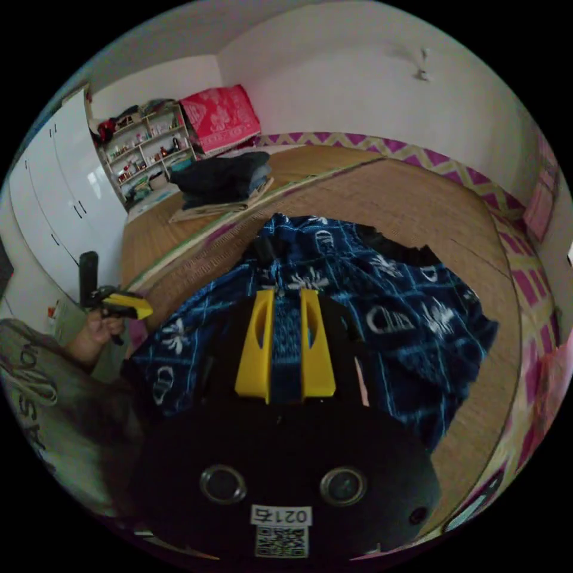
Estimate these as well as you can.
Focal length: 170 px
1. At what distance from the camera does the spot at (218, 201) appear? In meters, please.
~0.675 m.
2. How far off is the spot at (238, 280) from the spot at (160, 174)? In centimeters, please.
~325.3 cm.
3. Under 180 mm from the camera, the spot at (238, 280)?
No.
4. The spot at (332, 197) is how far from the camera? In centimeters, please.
~67.7 cm.
